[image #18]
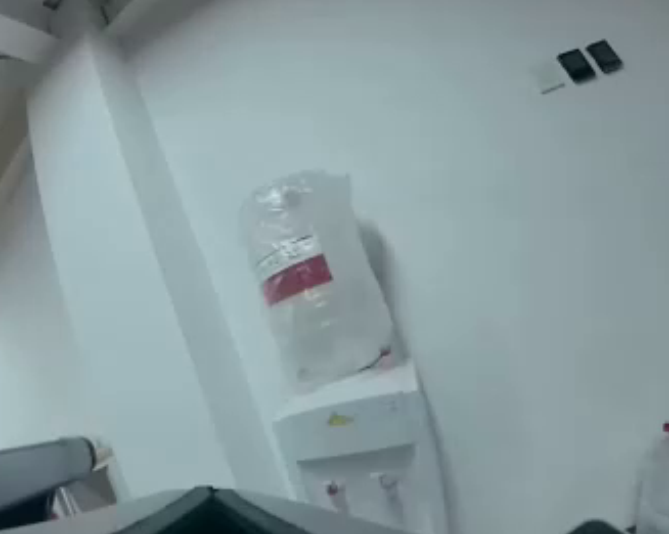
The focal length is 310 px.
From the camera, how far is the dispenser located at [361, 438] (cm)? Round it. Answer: 54
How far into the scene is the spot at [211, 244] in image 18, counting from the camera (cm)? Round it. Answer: 99
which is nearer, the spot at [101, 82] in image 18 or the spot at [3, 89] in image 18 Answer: spot at [101, 82] in image 18
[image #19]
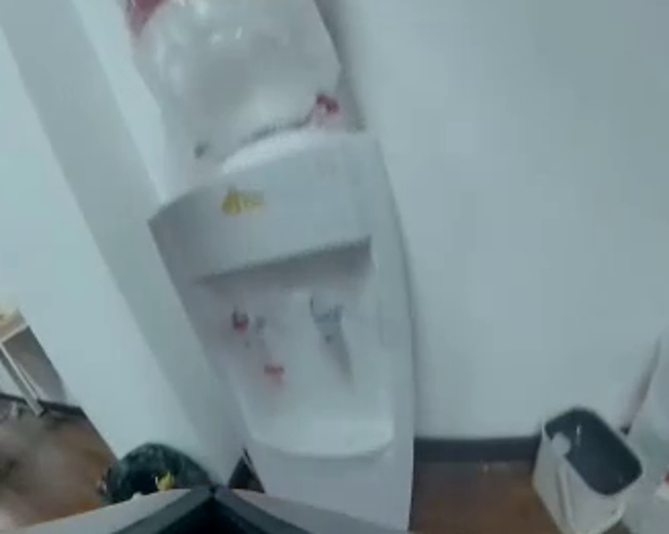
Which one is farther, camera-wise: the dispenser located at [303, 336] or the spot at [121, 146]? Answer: spot at [121, 146]
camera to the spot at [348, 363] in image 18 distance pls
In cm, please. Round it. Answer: 65
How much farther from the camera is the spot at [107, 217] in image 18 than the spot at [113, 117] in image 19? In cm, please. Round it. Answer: 23
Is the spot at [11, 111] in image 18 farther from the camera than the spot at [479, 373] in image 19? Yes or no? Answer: Yes
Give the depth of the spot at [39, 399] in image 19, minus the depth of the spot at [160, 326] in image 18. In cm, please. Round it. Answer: 54
